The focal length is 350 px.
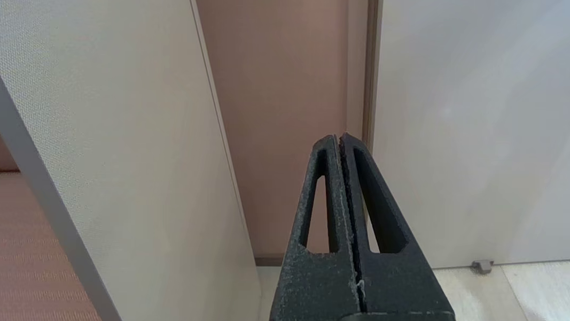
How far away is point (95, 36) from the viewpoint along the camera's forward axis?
335mm

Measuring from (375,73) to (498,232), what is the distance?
0.543 m

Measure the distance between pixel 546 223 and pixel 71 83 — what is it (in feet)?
3.364

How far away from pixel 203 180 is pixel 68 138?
305 mm

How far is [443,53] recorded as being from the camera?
0.671 meters

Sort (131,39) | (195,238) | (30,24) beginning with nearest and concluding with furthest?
(30,24) → (131,39) → (195,238)

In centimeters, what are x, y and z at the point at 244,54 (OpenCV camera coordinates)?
(-8.1, -21.7, 71.7)

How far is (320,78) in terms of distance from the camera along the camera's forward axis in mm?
744

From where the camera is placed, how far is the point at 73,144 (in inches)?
11.59

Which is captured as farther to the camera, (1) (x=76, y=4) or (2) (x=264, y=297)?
(2) (x=264, y=297)

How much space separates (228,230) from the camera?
696 millimetres

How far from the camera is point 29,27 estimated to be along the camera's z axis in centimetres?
25.8

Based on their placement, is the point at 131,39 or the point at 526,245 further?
the point at 526,245

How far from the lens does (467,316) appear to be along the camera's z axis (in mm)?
816

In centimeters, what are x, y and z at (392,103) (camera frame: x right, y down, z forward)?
(23.2, -12.2, 72.9)

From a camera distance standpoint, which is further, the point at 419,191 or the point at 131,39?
the point at 419,191

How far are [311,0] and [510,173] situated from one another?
1.961 ft

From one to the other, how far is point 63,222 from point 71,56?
0.138 meters

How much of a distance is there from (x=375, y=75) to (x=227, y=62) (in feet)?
1.011

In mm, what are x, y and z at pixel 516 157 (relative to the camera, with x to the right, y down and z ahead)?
(532, -7, 760)

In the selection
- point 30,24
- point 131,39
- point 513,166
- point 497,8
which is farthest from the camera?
point 513,166

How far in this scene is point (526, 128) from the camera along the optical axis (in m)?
0.727

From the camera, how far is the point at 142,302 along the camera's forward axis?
14.59 inches
